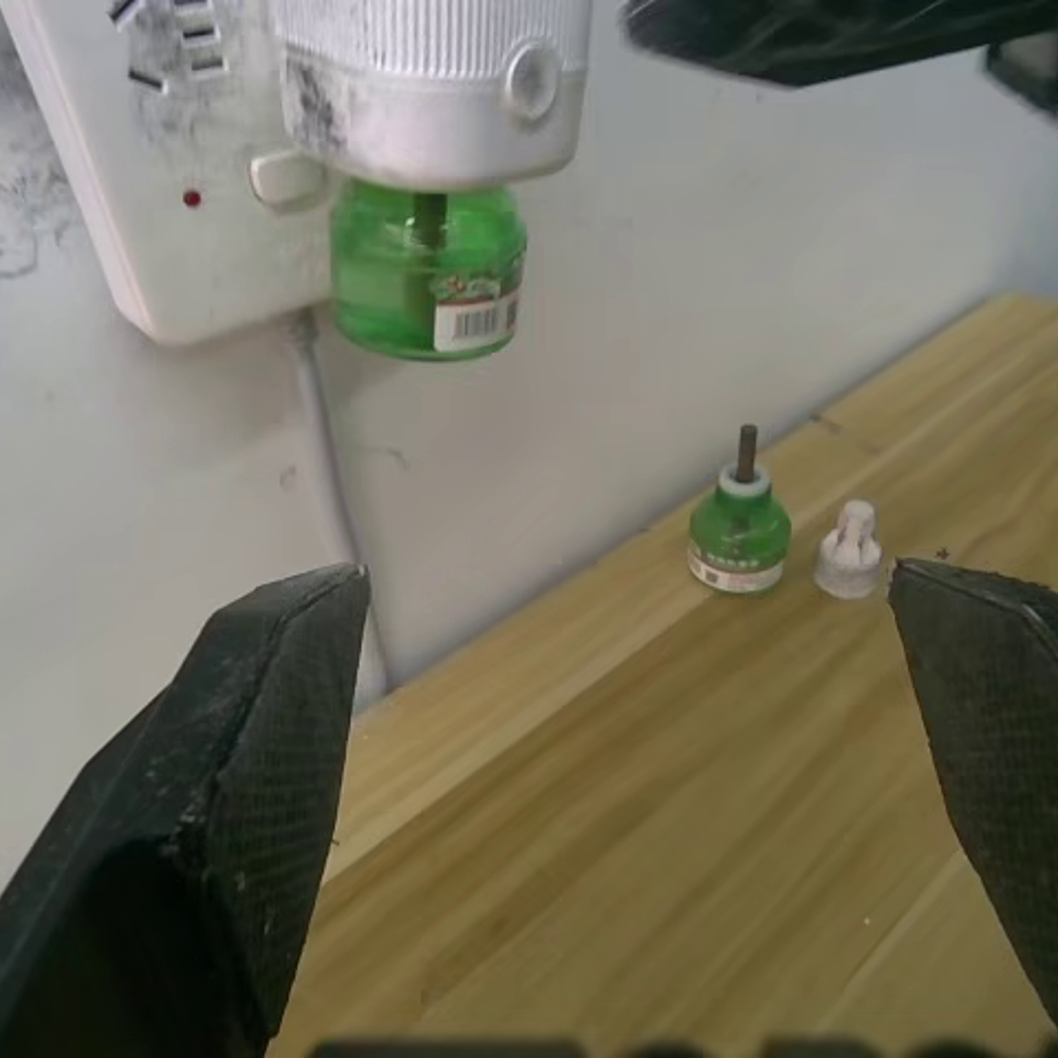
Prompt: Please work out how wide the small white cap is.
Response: 2.6 cm.

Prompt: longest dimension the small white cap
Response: 4.2 cm.

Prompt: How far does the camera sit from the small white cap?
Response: 37.0 cm.

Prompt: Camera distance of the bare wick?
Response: 35.9 cm.

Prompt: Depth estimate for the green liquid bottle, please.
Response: 17.9 cm.

